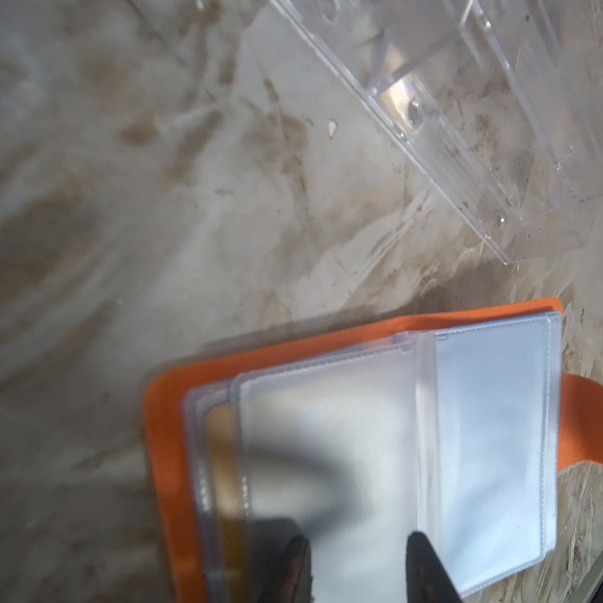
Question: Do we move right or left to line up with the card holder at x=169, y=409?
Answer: Left.

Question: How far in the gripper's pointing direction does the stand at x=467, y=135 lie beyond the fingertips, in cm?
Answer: 9.9 cm.

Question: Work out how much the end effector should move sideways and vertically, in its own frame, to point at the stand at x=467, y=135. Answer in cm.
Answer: 4.4 cm right / 8.9 cm up.

